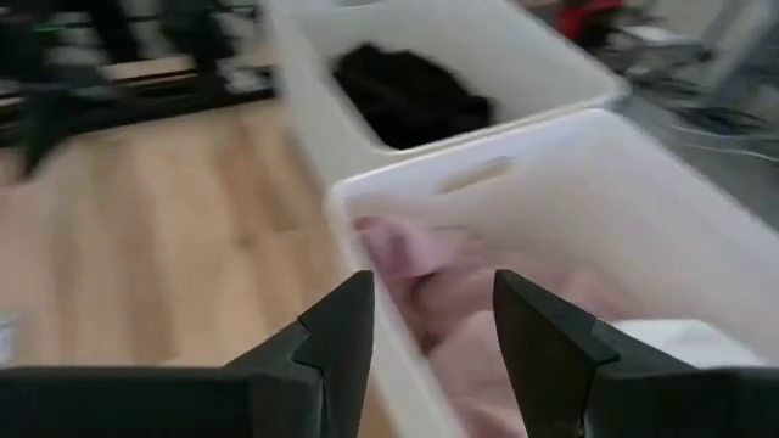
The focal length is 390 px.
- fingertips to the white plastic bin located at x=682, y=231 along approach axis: 23 cm
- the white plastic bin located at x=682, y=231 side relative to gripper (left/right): right
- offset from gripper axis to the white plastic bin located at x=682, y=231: 25 cm right, 8 cm down
